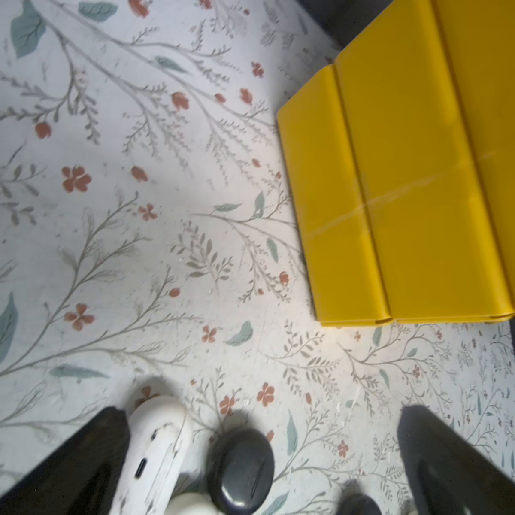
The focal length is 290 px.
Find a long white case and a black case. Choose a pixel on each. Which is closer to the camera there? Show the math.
Long white case: pixel (156, 450), depth ≈ 15.7 cm
Black case: pixel (241, 468), depth ≈ 18.8 cm
Compare the depths: 15.7 < 18.8
Closer to the camera: long white case
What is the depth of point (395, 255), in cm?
20.7
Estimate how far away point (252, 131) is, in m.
0.277
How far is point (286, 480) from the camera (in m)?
0.227
